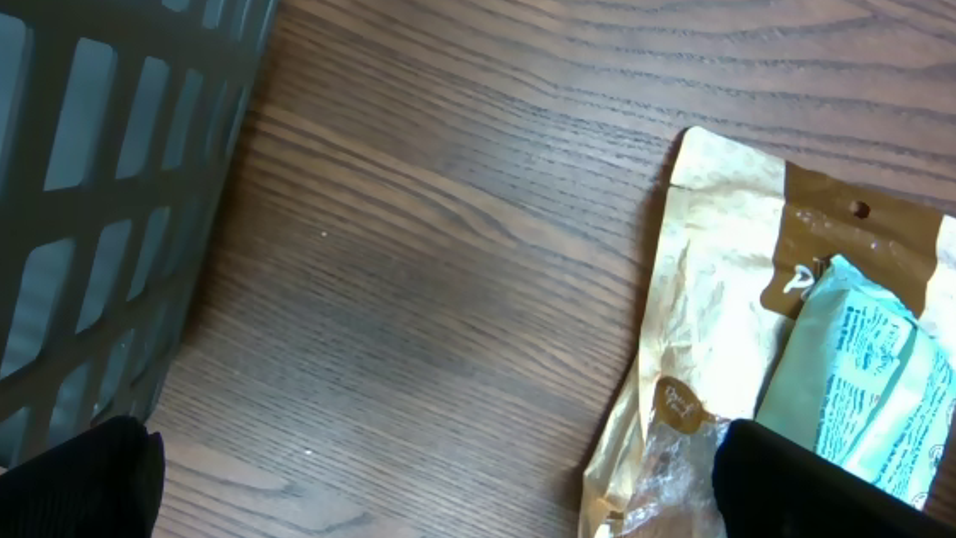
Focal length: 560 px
Determine how far the end effector tips are from the teal packet.
(a) 34.5 cm
(b) 5.4 cm
(c) 10.0 cm
(d) 18.6 cm
d

